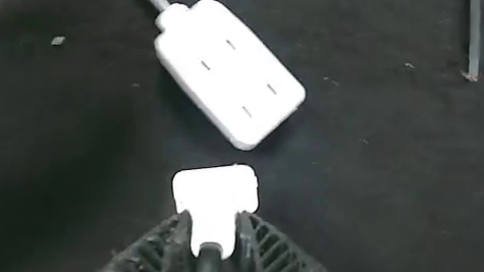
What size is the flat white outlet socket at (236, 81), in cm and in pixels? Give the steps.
Actual size ≈ 5.9 cm
Edges: (168, 7), (277, 125)
Size in pixels = √((277 − 168)² + (125 − 7)²) = 161 px
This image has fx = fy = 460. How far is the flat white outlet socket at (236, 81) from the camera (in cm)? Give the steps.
Distance from the camera = focal length × actual size ÷ size in pixels = 460 × 5.9 ÷ 161 = 16.9 cm
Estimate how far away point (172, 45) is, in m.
0.16
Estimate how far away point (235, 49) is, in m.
0.16
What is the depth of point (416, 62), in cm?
19.2
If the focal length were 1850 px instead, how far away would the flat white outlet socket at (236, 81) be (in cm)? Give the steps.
Distance from the camera = focal length × actual size ÷ size in pixels = 1850 × 5.9 ÷ 161 = 67.8 cm
